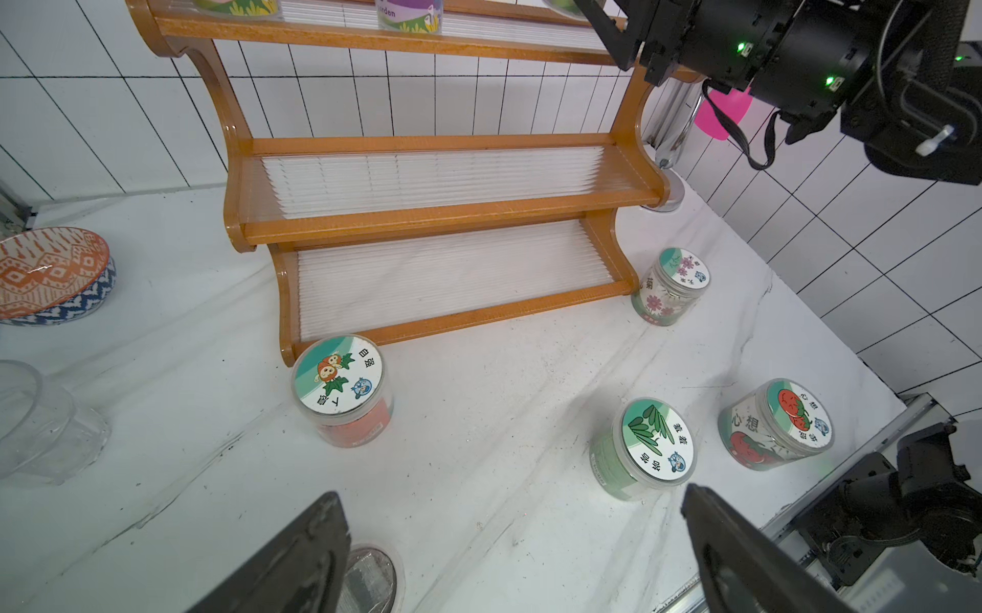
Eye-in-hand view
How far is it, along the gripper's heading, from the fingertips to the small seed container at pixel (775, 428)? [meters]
0.222 m
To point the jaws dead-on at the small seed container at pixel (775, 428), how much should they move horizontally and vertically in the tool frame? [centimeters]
right: 29.6 cm / down: 19.7 cm
